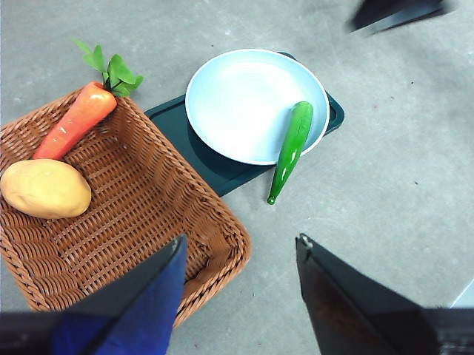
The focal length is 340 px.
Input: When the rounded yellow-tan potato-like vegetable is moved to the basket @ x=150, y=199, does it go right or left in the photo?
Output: Right.
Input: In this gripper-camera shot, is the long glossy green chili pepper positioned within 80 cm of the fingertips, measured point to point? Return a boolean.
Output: True
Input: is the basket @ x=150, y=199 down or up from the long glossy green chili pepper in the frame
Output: Down.
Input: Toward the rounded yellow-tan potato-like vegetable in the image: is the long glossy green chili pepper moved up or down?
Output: Down.
